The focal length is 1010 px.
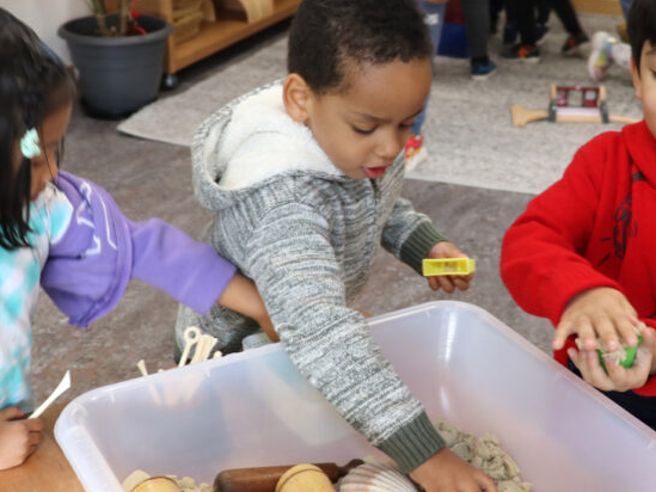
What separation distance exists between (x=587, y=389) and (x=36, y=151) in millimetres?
505

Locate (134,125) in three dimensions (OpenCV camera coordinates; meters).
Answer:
(-0.59, -0.36, 3.09)

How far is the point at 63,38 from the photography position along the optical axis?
10.3 ft

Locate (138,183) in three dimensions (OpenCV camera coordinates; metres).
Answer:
(-0.50, -0.17, 2.70)

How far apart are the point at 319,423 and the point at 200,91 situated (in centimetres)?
254

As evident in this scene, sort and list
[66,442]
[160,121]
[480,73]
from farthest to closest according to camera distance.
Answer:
[480,73] > [160,121] > [66,442]

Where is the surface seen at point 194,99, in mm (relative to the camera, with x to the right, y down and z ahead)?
(-435, -475, 3315)

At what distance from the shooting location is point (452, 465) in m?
0.89

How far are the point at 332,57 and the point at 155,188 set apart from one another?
1.77m

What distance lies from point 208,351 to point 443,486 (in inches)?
10.4

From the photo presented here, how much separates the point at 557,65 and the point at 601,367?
3294 millimetres

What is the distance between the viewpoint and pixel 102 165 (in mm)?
2810

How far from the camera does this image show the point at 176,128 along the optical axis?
3070 millimetres

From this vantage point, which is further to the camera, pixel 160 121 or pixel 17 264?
pixel 160 121

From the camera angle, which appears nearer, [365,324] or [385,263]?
[365,324]

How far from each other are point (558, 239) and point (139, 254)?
401 mm

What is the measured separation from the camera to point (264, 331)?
3.60 feet

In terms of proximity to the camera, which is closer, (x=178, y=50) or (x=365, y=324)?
(x=365, y=324)

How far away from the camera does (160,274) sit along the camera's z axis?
973mm

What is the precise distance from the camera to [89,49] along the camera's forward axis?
10.0 ft

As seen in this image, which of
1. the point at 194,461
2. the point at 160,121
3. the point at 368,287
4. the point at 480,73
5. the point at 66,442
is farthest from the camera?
the point at 480,73

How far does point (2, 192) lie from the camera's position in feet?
2.49

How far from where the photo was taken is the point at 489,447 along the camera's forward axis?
975mm
